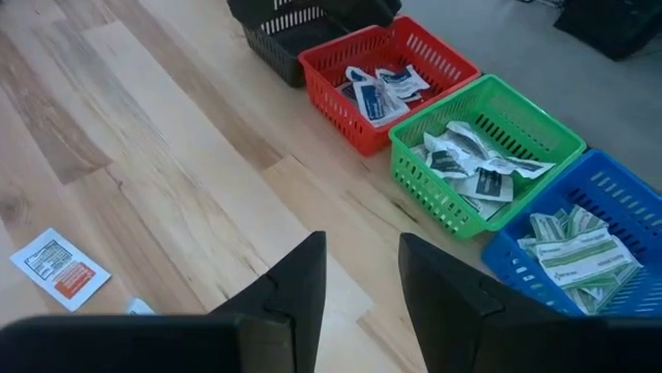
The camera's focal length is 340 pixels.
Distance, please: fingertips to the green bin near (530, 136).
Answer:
29.7 centimeters
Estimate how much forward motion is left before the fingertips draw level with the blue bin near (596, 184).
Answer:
19.3 centimeters
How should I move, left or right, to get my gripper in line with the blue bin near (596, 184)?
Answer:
right
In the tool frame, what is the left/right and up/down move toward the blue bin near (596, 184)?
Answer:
right by 23.3 centimeters; down by 5.0 centimeters
